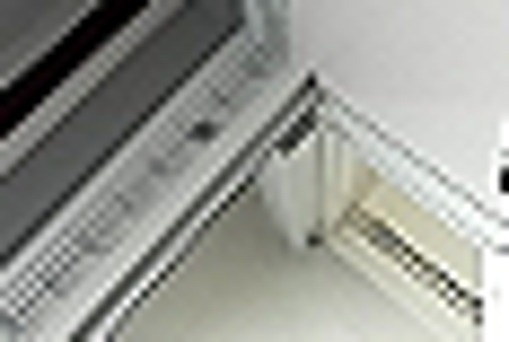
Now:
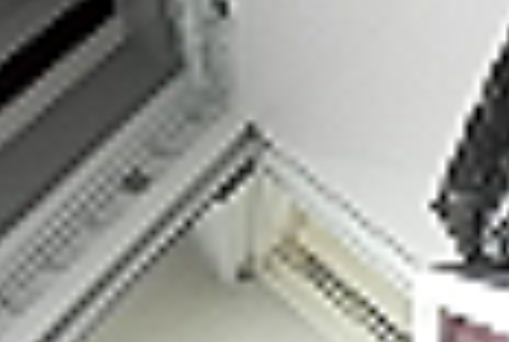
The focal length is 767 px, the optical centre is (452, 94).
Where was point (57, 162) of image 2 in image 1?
[131, 119]
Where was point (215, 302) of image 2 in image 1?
[282, 267]
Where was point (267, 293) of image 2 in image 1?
[335, 259]
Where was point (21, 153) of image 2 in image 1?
[98, 112]
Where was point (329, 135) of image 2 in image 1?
[386, 77]
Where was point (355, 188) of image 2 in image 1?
[419, 134]
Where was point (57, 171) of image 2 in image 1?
[131, 127]
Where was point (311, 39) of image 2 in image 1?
out of view
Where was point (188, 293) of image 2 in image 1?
[259, 262]
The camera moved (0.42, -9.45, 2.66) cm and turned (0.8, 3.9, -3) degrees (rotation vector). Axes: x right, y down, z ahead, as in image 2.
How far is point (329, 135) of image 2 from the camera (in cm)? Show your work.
In image 1: (386, 77)
Lens distortion: small
With the camera's turn undone = (386, 77) rotated by (-0.8, -3.9, 3) degrees = (334, 83)
Shift in y = 83 − 135 = -52 px
Pixels from centre = 83 − 94 = -11 px
Depth = (focal length × move down − pixels from centre × move ahead) ÷ shift = (767 × (-9.45) − (-11) × 2.66) ÷ (-52) = (-7248.15 − (-29.26)) ÷ (-52) = -7218.89 ÷ (-52) = 138.8 cm
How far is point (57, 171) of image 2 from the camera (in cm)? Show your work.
In image 1: (131, 127)
Lens distortion: small
With the camera's turn undone = (131, 127) rotated by (-0.8, -3.9, 3) degrees = (66, 120)
Shift in y = 120 − 171 = -51 px
Pixels from centre = 120 − 94 = 26 px
Depth = (focal length × move down − pixels from centre × move ahead) ÷ shift = (767 × (-9.45) − 26 × 2.66) ÷ (-51) = (-7248.15 − 69.16) ÷ (-51) = -7317.31 ÷ (-51) = 143.5 cm
